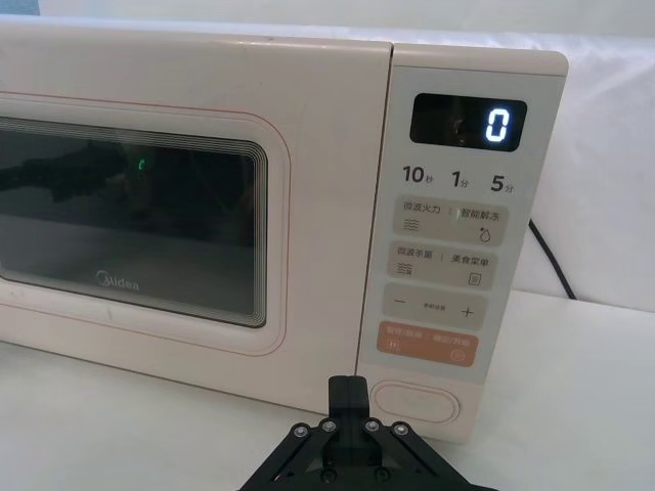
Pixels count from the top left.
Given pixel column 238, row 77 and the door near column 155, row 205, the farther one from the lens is the door near column 155, row 205.
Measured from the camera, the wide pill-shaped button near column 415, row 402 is 26 centimeters away.
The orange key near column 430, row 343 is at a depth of 24 centimeters.
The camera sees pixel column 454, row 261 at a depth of 22 centimeters.
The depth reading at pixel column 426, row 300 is 23 centimeters.
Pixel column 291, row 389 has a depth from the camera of 28 centimeters.
